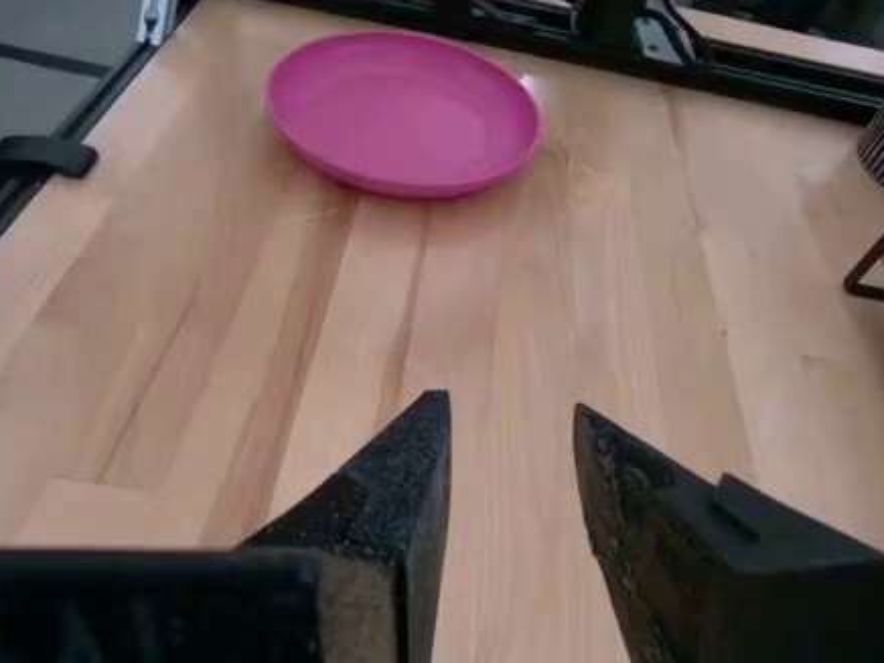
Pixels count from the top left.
Operator: how much up/down does the arm need to go, in the gripper frame, to face the plate seen at (398, 108) straight on
(in centimeters)
Robot: 1.9cm up
